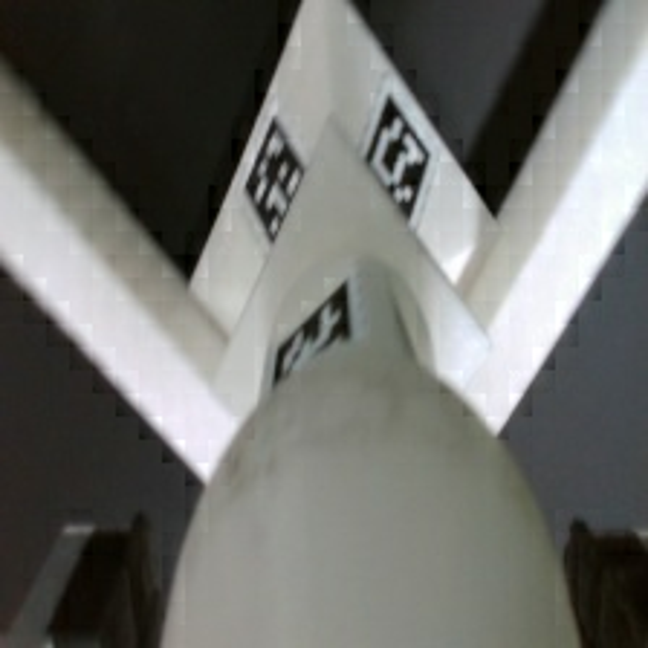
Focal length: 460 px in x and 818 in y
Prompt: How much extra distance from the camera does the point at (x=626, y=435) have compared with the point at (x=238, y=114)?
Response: 0.031 m

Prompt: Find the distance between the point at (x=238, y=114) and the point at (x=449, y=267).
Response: 0.085 m

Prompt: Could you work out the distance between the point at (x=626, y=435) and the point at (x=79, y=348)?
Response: 0.239 m

